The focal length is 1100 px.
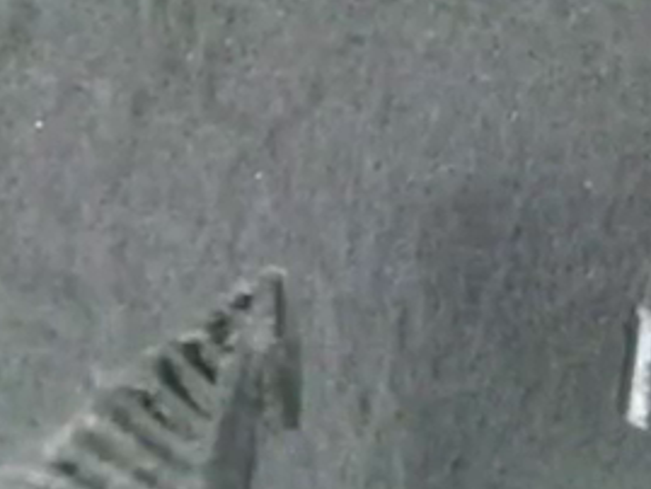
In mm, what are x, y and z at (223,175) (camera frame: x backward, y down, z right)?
(-149, -9, -14)

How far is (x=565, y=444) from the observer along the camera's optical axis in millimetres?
145

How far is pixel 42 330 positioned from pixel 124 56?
0.128 ft

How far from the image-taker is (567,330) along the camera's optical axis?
0.472 feet

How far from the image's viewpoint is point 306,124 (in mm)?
148

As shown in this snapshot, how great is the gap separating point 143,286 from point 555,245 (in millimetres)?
56

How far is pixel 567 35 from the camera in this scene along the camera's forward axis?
14.2cm

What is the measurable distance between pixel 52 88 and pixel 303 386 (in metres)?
0.053

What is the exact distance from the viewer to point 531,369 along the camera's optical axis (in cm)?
14.5

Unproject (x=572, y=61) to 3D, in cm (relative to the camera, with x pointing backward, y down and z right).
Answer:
(-14.2, -2.4, 3.3)

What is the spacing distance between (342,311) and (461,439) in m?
0.023

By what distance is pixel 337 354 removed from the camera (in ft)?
0.487

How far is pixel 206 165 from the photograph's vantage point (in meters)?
0.150

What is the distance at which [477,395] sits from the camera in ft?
0.480

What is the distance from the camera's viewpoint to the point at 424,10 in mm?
145

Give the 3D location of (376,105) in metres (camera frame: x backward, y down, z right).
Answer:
(-0.146, -0.019, 0.007)

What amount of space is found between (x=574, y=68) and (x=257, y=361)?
0.059m

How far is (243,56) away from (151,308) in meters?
0.036
